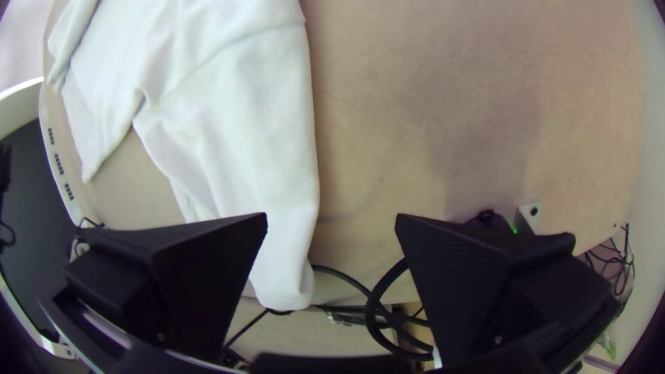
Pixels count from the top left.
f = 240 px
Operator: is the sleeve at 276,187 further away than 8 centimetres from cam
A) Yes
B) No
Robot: A
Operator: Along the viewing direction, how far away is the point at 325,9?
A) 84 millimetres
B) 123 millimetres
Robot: B
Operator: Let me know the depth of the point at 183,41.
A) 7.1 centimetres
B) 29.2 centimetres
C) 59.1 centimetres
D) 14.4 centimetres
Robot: D
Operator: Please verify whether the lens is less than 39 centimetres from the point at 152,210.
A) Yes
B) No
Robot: A
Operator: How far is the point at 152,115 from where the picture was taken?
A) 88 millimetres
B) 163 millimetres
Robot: B
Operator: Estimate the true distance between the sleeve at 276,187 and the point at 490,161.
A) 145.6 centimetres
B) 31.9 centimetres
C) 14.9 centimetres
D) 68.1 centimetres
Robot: C
